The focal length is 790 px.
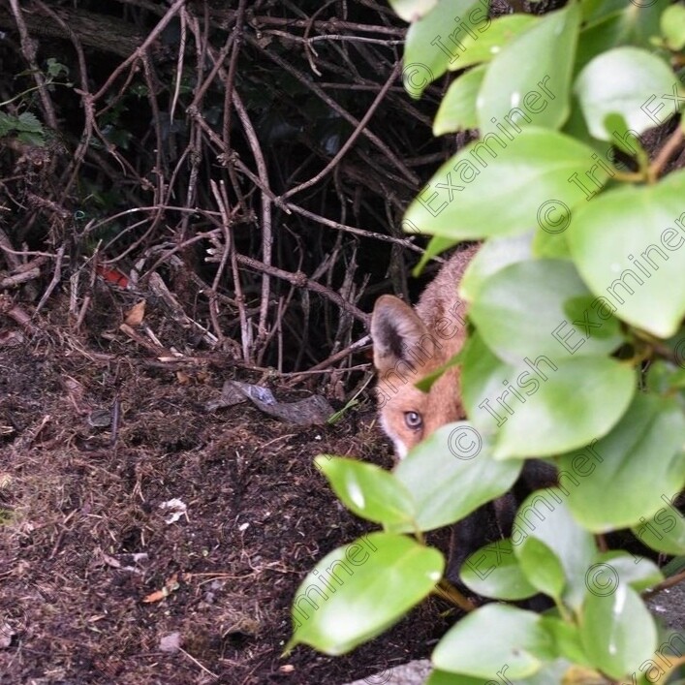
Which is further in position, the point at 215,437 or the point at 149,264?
the point at 149,264

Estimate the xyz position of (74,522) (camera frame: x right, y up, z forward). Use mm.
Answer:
(-846, -568, 2496)

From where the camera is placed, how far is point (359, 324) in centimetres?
459

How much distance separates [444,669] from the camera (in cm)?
110

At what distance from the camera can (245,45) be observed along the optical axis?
3.87 m

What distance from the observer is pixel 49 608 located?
2.22m

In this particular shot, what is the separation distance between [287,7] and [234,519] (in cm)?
252

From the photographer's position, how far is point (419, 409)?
2.80 meters

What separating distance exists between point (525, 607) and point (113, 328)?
83.3 inches

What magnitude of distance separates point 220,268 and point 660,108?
8.84 ft

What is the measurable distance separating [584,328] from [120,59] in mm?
3955

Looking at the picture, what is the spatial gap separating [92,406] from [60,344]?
1.33ft

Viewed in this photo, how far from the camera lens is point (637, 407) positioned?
39.3 inches

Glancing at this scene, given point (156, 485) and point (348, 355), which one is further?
point (348, 355)

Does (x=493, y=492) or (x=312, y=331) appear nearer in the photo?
(x=493, y=492)

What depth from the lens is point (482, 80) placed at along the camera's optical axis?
3.68 feet

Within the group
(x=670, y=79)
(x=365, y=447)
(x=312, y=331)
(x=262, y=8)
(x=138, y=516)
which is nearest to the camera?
(x=670, y=79)

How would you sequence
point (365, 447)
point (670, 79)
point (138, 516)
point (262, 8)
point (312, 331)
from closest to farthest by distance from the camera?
1. point (670, 79)
2. point (138, 516)
3. point (365, 447)
4. point (262, 8)
5. point (312, 331)

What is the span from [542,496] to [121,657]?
4.66 feet

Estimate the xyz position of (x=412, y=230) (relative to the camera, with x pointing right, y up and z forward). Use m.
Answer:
(0.09, 0.14, 1.01)

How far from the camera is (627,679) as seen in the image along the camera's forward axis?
1051 millimetres

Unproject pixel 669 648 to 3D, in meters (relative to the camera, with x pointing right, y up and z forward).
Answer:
(0.52, -0.49, 1.26)

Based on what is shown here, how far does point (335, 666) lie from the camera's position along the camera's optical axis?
2150 millimetres
